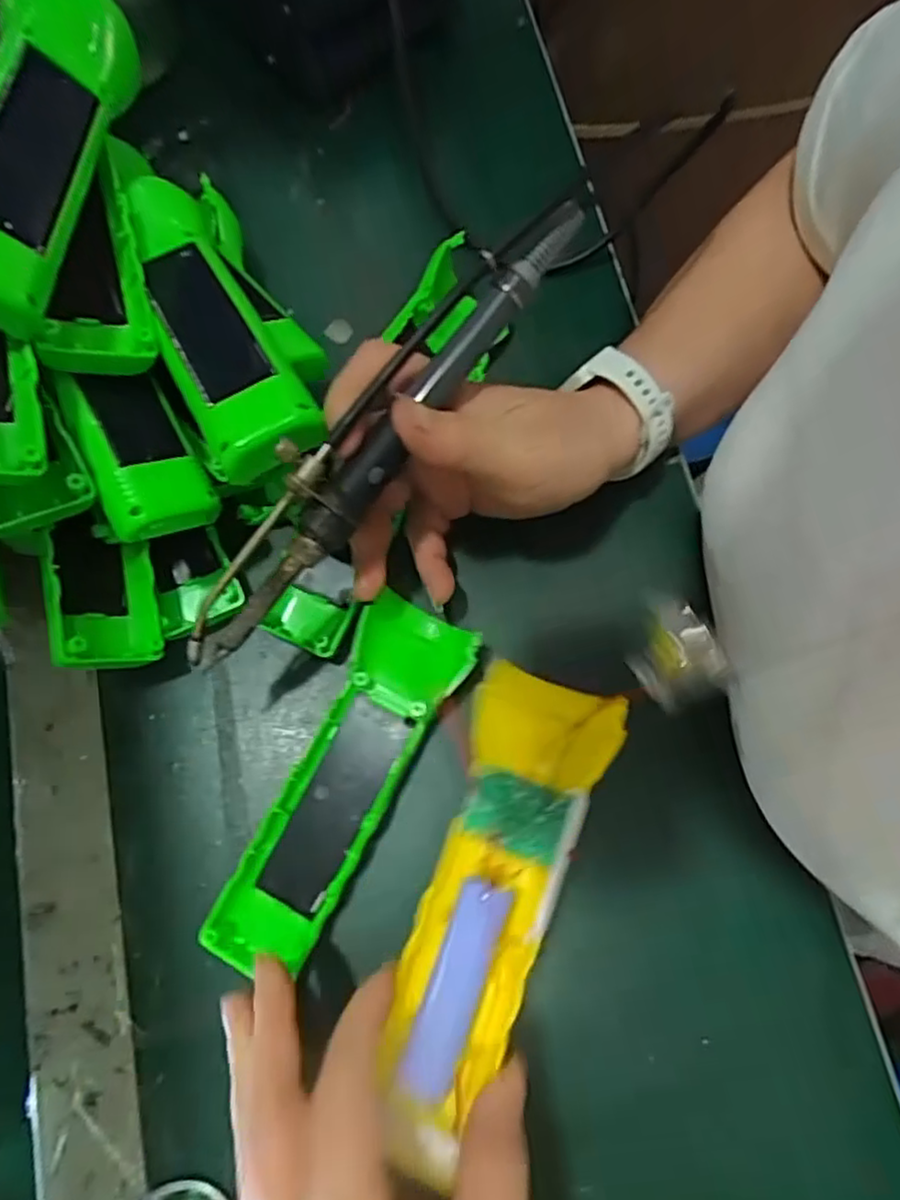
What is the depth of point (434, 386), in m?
0.23
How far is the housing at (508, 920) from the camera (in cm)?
23.7
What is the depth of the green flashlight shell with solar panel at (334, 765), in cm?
29.5
